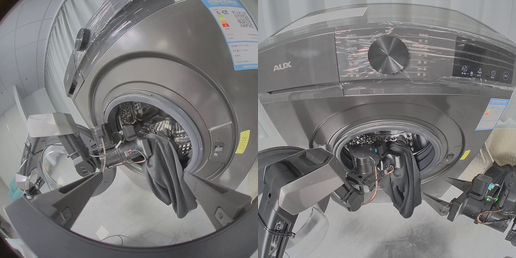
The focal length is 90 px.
Prompt: In this photo, does pixel (x=212, y=148) lie less than 0.05m from the point the shot was taken from?
Response: Nope.

Prompt: In the actual world, pixel (x=115, y=56) is how far from pixel (x=212, y=148) (metres)? Tell me briefly.
Response: Approximately 0.27m.

Prompt: Estimate depth: pixel (x=134, y=58). (in metres) Tell me briefly.
Response: Somewhere near 0.12m.

Prompt: I want the one farther from the camera, pixel (x=86, y=131) or pixel (x=133, y=199). Answer in a sentence.
Response: Pixel (x=133, y=199), it's more distant.

